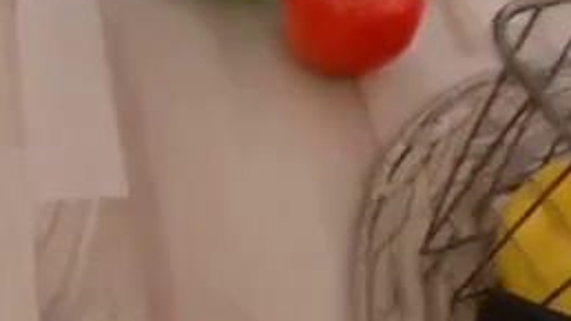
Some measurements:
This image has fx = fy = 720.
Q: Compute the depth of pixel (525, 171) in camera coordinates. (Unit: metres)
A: roughly 0.398 m
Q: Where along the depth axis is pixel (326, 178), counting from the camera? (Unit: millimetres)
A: roughly 370 mm
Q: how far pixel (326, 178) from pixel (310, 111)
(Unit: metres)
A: roughly 0.043 m
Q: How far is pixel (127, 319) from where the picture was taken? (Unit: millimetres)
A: roughly 298 mm
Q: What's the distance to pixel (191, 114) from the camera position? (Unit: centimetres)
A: roughly 37.1 cm
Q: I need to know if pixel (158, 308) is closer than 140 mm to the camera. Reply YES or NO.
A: NO
